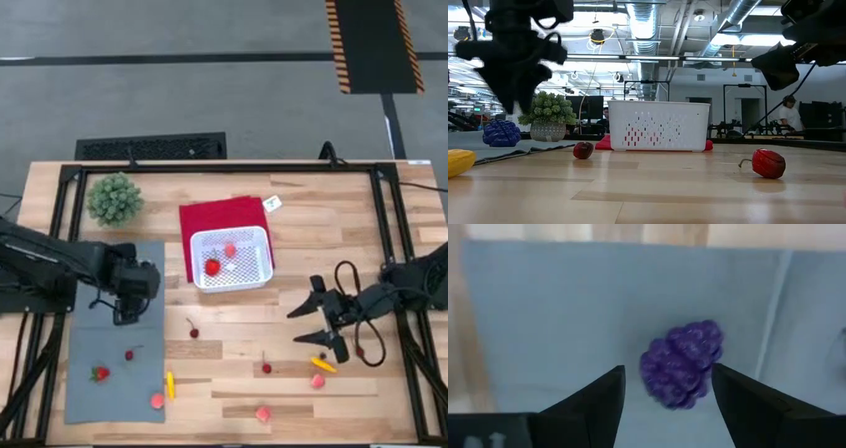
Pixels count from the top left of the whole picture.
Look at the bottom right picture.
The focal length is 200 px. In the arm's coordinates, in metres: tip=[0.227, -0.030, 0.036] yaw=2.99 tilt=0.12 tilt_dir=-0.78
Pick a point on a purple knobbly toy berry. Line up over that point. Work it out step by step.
Purple knobbly toy berry: pixel (684, 364)
Where the gripper would land: (668, 354)
Error right in the image ≈ 0.010 m
Error up in the image ≈ -0.006 m
Image right, in the arm's axes = (cos(yaw), sin(yaw)) = (cos(2.99), sin(2.99)) = (-0.989, 0.151)
Image up, in the arm's axes = (-sin(yaw), cos(yaw)) = (-0.151, -0.989)
Move = error right × image right + error up × image up = 0.010 × (-0.989, 0.151) + (-0.006) × (-0.151, -0.989) = (-0.009, 0.007) m
New position = tip + move = (0.227, -0.030) + (-0.009, 0.007) = (0.218, -0.023) m
Length of the move = √((-0.009)² + 0.007²) = 0.011 m
Lined up already (within 0.02 m)? 0.011 < 0.02, so yes
